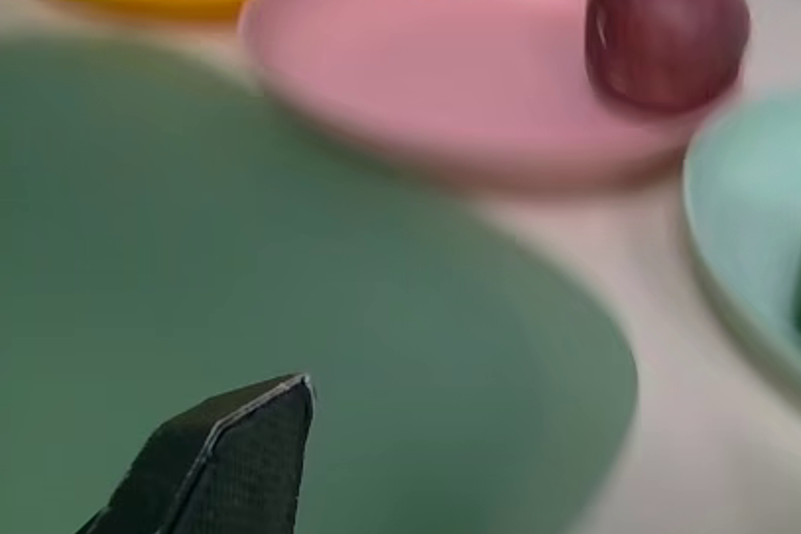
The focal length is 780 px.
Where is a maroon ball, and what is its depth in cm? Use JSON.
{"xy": [666, 22], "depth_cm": 27.2}
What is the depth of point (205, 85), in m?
0.30
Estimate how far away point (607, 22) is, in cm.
28.0
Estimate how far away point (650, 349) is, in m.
0.21
